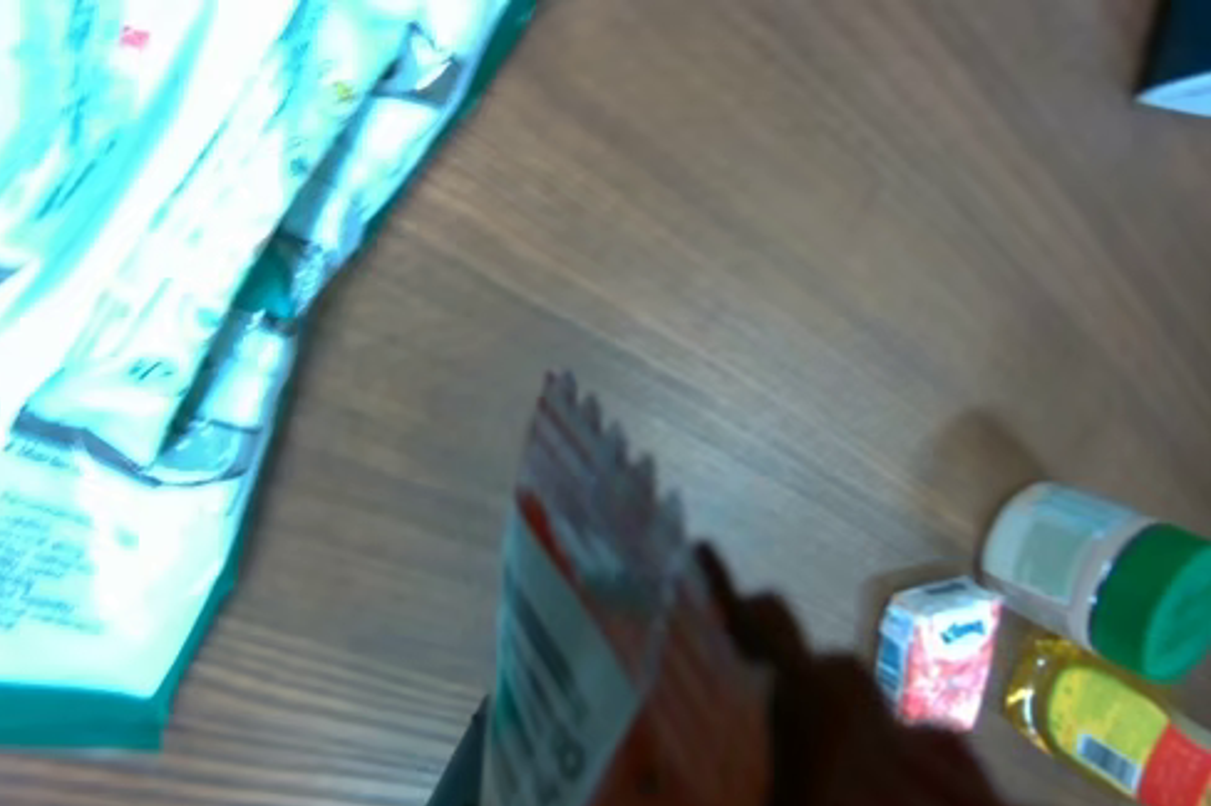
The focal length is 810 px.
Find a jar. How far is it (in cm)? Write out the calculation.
Location: (1103, 571)
Edge pixels: (1080, 643), (1133, 512)
Size in pixels = √((1133 − 1080)² + (643 − 512)²) = 141 px
Real size ≈ 6.2 cm
Depth = focal length × real size ÷ size in pixels = 810 × 6.2 ÷ 141 = 35.6 cm
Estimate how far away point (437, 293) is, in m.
0.231
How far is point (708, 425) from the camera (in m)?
0.291
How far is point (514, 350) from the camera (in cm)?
24.7
